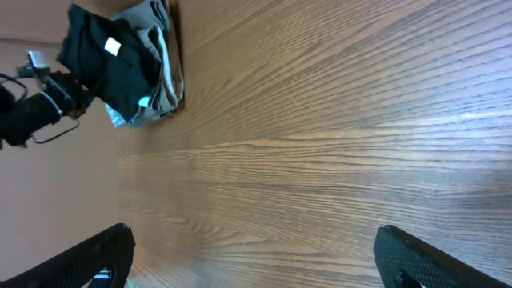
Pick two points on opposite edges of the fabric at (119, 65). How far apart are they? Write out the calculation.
Real span ~ 22.6 cm
Edge pixels: (70, 24), (153, 93)
Apparent span = sqrt((153 - 70)**2 + (93 - 24)**2) = 108 px
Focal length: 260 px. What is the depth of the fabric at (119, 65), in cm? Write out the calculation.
Depth = focal length * real span / apparent span = 260 * 22.6 / 108 = 54.4 cm
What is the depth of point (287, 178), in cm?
39.4
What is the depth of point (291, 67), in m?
0.384
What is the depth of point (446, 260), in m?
0.065
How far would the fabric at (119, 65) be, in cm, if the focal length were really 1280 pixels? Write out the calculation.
Depth = focal length * real span / apparent span = 1280 * 22.6 / 108 = 267.9 cm
